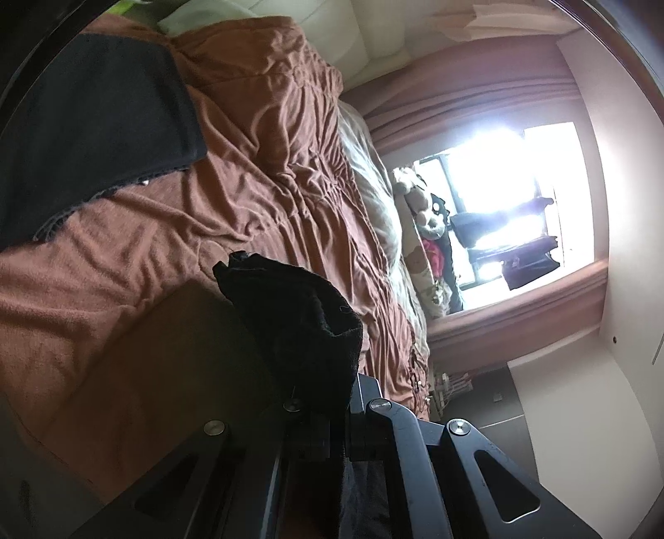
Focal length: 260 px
How far back from the lens is the brown blanket located at [257, 174]? Roughly is fine.
16 inches.
Find the distance between pixel [238, 132] and the camera. Roughly is fine.
13 inches.
Figure out the depth difference between pixel [441, 172] and the closer stuffed toy located at [428, 211]
Roughly is fine.
16 inches.
What's the distance to pixel [136, 421] from the camera position? Roughly is fine.
5 inches.
Distance of the brown blanket located at [257, 174] relative to the stuffed toy located at [428, 211]? Roughly is fine.
57 inches.
